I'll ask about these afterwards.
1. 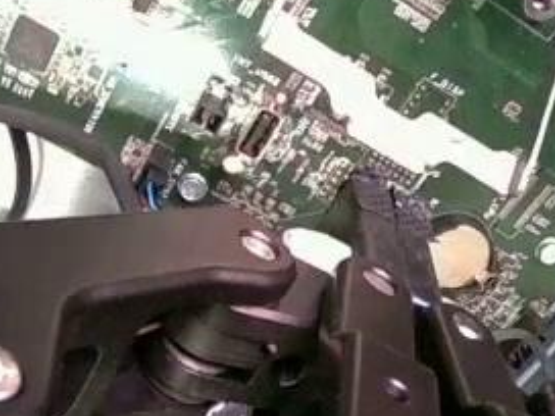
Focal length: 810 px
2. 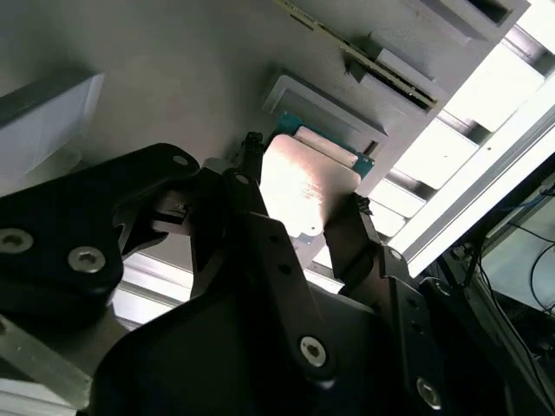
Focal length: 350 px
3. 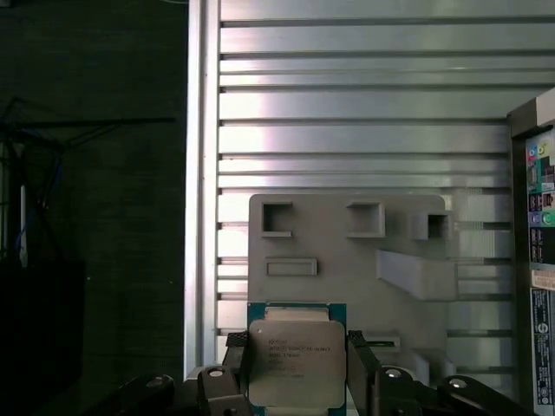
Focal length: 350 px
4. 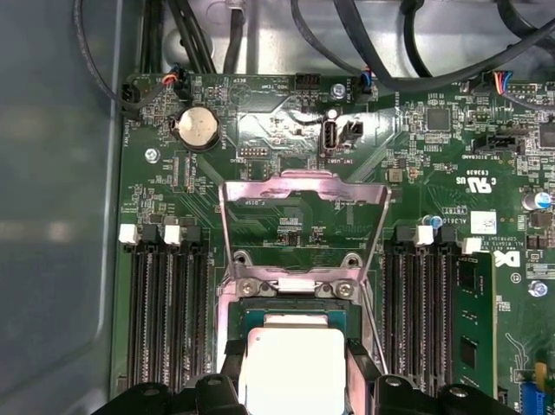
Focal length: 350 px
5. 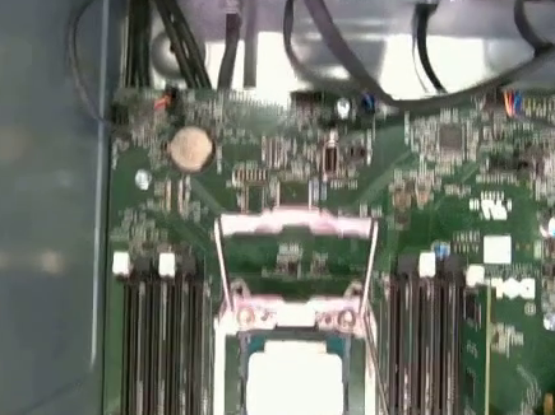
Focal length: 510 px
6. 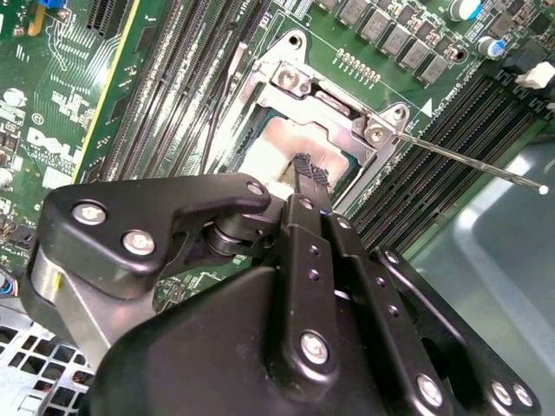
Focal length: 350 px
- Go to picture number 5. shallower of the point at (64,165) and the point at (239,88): point at (64,165)
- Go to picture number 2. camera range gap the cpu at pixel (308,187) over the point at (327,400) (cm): 8.5
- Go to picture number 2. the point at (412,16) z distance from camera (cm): 13.7
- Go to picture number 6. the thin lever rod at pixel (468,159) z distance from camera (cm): 11.2
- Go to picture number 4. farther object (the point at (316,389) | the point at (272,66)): point at (272,66)
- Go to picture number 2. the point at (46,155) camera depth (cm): 13.7
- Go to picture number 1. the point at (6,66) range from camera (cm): 20.9
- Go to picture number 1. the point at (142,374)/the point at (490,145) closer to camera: point at (142,374)
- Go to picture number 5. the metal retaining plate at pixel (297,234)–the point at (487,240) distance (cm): 9.0
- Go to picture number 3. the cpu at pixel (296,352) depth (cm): 15.0
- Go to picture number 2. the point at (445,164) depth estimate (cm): 18.4
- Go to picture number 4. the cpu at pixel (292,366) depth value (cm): 14.9
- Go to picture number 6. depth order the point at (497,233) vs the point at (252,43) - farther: point at (497,233)
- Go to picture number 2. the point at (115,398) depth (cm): 5.0
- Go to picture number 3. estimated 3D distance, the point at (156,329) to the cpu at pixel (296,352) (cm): 120.4
